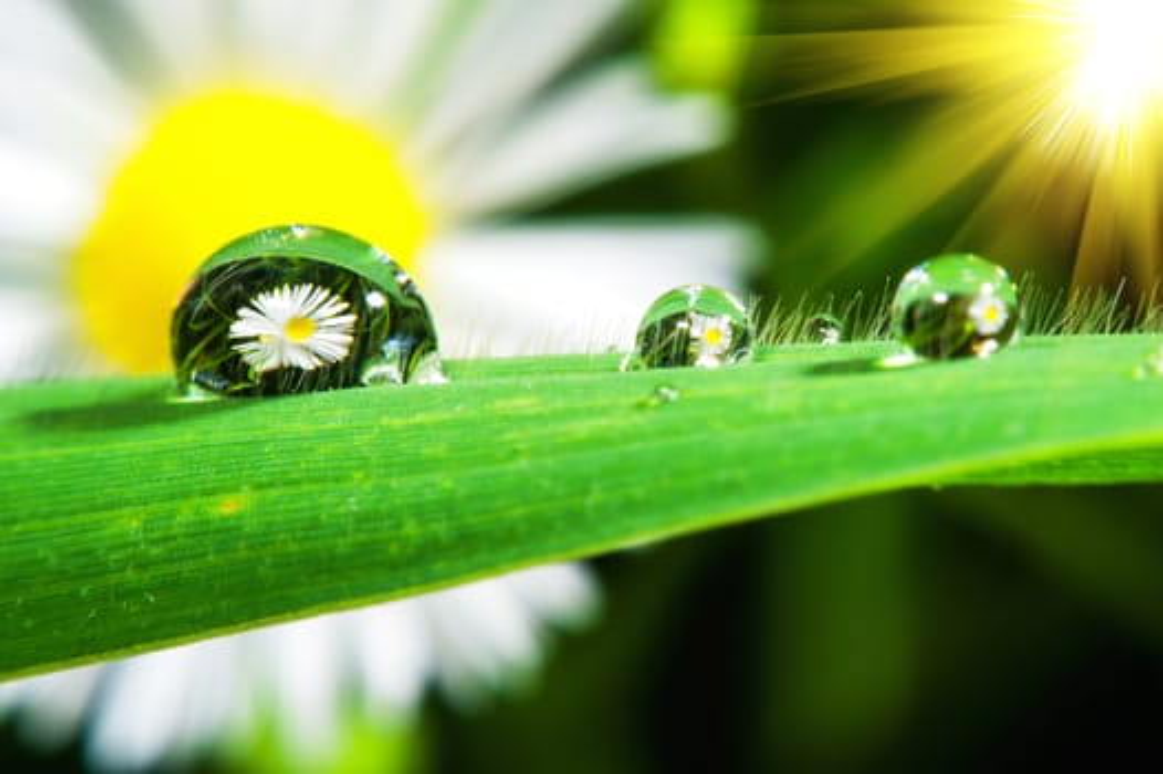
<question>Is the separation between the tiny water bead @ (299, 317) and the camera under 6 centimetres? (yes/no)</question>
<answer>Yes</answer>
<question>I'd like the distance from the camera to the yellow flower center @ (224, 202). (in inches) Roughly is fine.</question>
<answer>2 inches</answer>
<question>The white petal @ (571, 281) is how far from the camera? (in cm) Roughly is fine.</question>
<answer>7 centimetres</answer>
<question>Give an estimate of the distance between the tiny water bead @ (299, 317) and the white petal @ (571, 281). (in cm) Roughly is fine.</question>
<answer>3 centimetres</answer>
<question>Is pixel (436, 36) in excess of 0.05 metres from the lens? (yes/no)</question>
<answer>Yes</answer>
